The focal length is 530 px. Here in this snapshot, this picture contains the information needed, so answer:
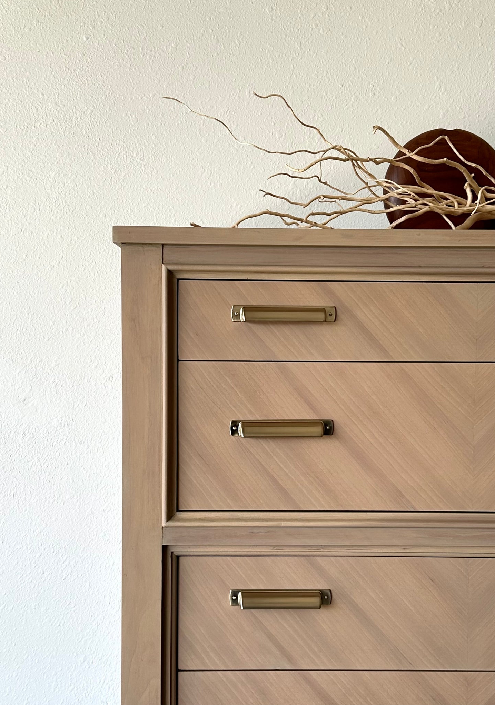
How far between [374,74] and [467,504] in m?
0.87

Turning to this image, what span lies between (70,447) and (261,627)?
0.57m

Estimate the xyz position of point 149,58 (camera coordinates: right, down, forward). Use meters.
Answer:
(-0.20, -0.61, 1.10)

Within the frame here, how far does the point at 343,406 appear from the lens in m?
0.72

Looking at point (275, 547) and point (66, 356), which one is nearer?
point (275, 547)

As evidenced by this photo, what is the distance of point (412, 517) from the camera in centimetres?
72

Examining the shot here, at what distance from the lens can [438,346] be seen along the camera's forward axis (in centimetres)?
72

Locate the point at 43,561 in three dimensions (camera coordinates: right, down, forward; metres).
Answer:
(-0.42, 0.43, 1.10)

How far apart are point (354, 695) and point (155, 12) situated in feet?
4.19

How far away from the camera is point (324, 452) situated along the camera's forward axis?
71cm

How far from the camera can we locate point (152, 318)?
0.71 meters

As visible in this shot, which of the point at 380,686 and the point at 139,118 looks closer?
the point at 380,686

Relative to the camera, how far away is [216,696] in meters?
0.71

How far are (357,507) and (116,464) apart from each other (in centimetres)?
57

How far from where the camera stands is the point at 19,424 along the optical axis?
1.10 meters

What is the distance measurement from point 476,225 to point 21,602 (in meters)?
1.14

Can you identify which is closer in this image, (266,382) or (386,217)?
(266,382)

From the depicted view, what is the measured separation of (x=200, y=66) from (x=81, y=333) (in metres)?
0.61

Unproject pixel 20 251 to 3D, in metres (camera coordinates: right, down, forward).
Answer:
(-0.47, -0.21, 1.10)

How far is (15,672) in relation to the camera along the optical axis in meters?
1.11

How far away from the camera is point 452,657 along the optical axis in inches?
28.2
